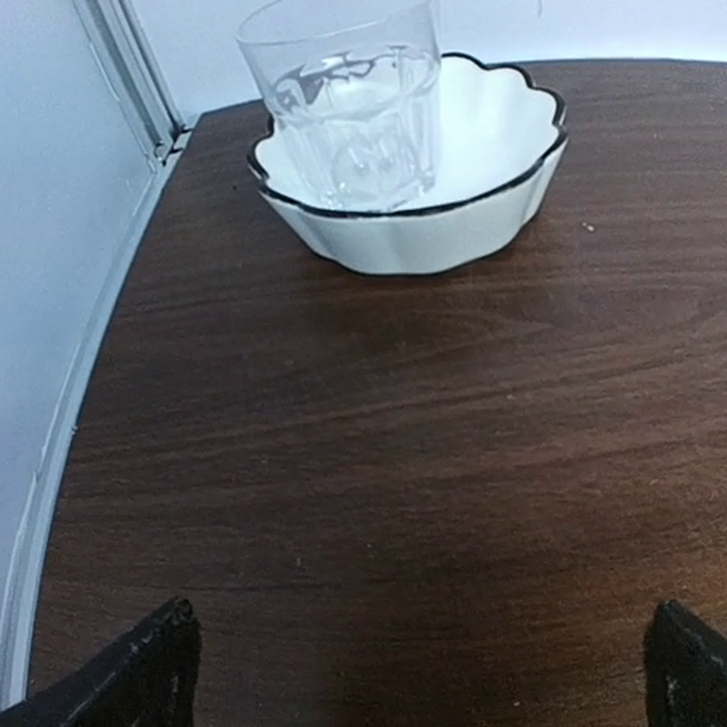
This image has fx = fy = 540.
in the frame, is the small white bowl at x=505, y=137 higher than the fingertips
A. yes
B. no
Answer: A. yes
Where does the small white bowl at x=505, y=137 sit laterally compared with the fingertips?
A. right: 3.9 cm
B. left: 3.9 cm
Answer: A. right: 3.9 cm
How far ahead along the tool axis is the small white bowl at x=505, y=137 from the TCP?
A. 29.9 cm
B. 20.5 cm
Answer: B. 20.5 cm
